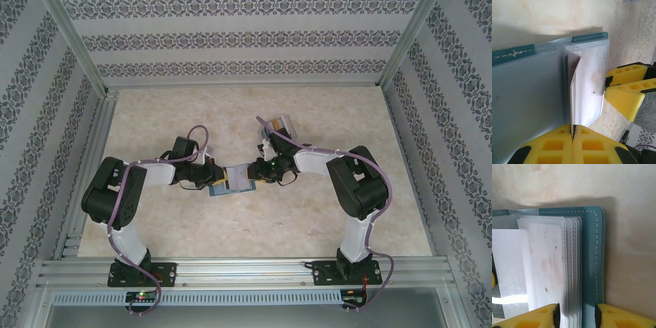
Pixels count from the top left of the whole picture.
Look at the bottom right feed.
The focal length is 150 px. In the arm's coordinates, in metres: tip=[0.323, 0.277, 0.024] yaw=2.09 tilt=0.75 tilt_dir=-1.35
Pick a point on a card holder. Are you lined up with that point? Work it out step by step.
Card holder: pixel (591, 258)
Spot straight below the gripper: (585, 305)
Offset right in the image: about 0.003 m
Offset up in the image: about 0.034 m
Image right, in the arm's axes = (cos(yaw), sin(yaw)) = (cos(2.09), sin(2.09)) = (-0.496, 0.868)
Image up, in the arm's axes = (-sin(yaw), cos(yaw)) = (-0.868, -0.496)
Move = offset right * image right + offset up * image up = 0.003 * (-0.496, 0.868) + 0.034 * (-0.868, -0.496) = (-0.031, -0.014) m
Goal = tip + move = (0.323, 0.277) + (-0.031, -0.014) = (0.292, 0.263) m
Length of the move = sqrt((-0.031)^2 + (-0.014)^2) = 0.034 m
Lined up (within 0.02 m)? 0.034 >= 0.02, so no
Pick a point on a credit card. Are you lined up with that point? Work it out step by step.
Credit card: pixel (506, 261)
Spot straight below the gripper: (585, 305)
Offset right in the image: about -0.067 m
Offset up in the image: about 0.023 m
Image right, in the arm's axes = (cos(yaw), sin(yaw)) = (cos(2.09), sin(2.09)) = (-0.496, 0.868)
Image up, in the arm's axes = (-sin(yaw), cos(yaw)) = (-0.868, -0.496)
Move = offset right * image right + offset up * image up = -0.067 * (-0.496, 0.868) + 0.023 * (-0.868, -0.496) = (0.013, -0.070) m
Goal = tip + move = (0.323, 0.277) + (0.013, -0.070) = (0.336, 0.207) m
Length of the move = sqrt(0.013^2 + (-0.070)^2) = 0.071 m
Lined up (within 0.02 m)? 0.071 >= 0.02, so no
